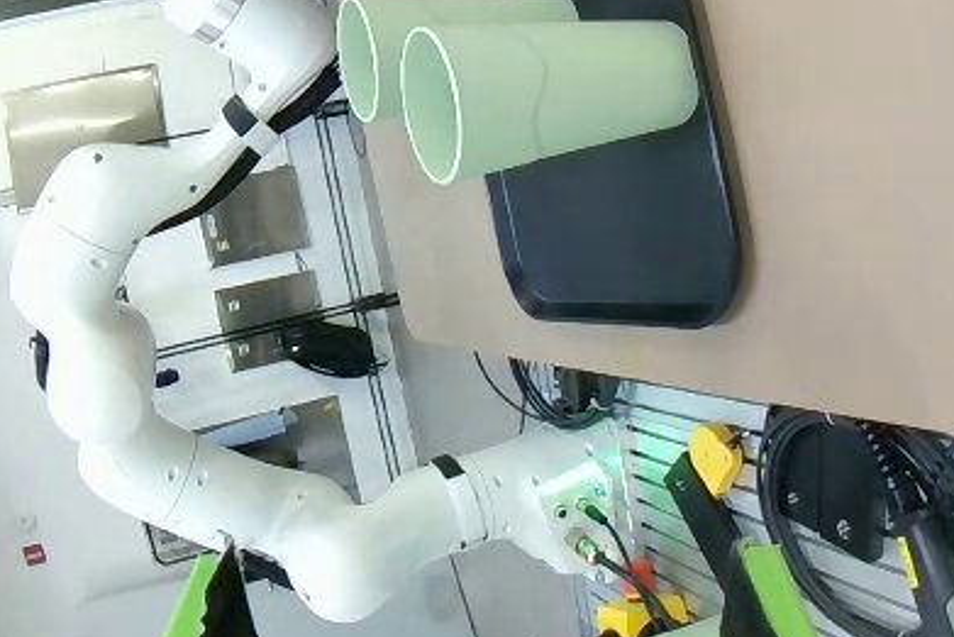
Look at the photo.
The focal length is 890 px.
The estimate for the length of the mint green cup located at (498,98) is one hundred seventy millimetres.
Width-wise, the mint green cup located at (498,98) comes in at seventy-two millimetres.
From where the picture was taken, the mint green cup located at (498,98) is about four hundred thirty-eight millimetres away.
